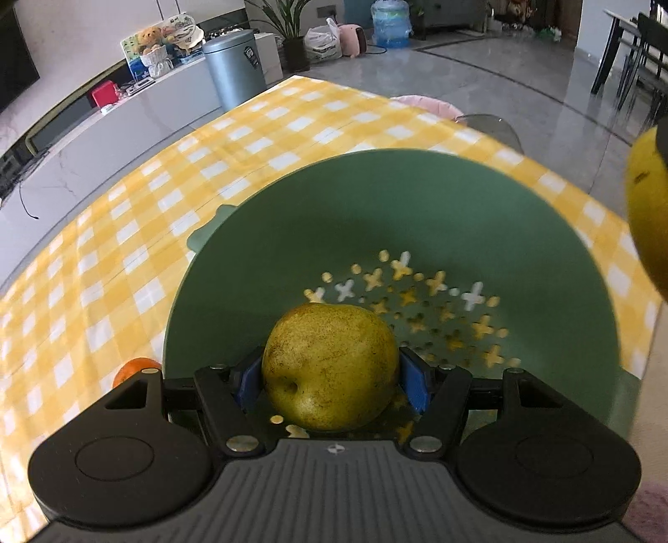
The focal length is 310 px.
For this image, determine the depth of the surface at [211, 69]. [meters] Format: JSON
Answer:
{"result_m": 1.091}
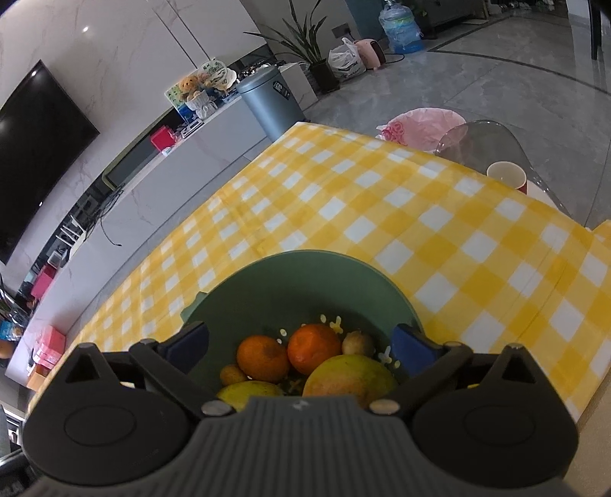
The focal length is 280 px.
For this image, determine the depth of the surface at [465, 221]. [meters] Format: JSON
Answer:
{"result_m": 0.245}
